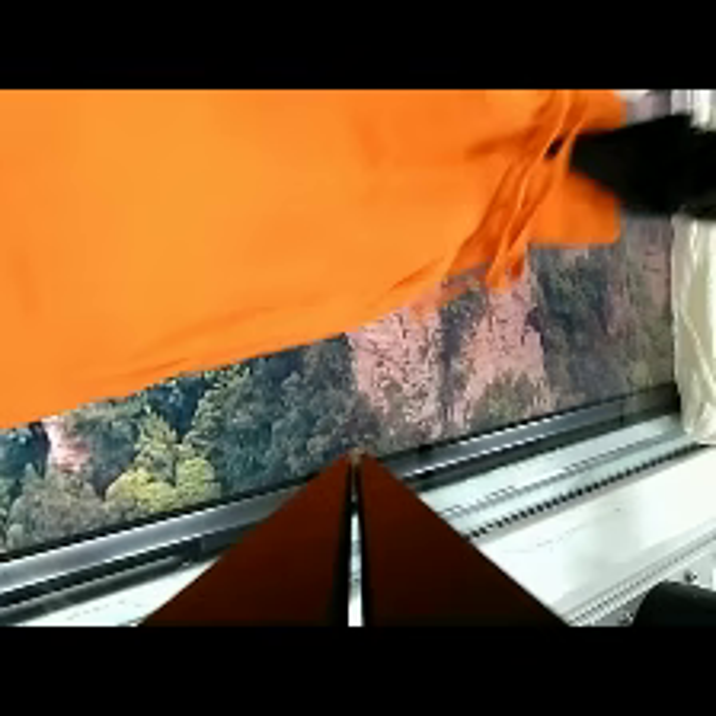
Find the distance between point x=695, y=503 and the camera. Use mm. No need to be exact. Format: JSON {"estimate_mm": 665}
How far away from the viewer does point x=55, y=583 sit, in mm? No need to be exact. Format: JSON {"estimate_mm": 317}
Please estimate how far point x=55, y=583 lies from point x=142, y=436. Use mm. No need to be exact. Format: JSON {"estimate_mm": 70}
